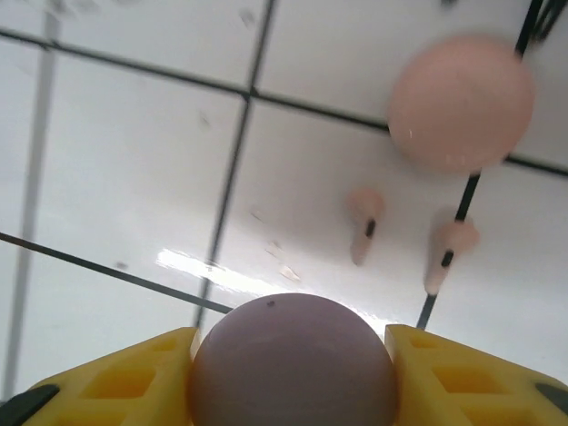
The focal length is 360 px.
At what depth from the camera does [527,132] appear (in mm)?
140

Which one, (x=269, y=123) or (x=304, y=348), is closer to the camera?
(x=304, y=348)

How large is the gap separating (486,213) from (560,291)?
4.4 cm

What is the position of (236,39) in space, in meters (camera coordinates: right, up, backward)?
(-0.020, 0.074, -0.153)

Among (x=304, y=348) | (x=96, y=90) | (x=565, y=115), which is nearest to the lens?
(x=304, y=348)

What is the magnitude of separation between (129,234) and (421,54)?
0.503ft

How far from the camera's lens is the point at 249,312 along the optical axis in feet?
0.274

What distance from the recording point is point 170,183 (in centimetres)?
16.8

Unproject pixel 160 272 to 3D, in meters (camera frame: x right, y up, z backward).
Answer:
(-0.061, -0.029, -0.175)

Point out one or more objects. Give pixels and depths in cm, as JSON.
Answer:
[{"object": "pink earbuds", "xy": [364, 220], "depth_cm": 15.4}, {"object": "pink charging case", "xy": [461, 99], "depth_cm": 13.4}, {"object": "purple charging case", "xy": [292, 379], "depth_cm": 7.2}]

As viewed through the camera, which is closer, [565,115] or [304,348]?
[304,348]

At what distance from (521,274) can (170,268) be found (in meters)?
0.157

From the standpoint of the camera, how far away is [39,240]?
18.4 cm

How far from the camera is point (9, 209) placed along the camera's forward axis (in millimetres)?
184

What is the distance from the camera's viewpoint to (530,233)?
146 millimetres

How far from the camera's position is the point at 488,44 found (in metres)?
0.137

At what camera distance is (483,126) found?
0.433ft

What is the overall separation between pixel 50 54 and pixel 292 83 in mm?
116
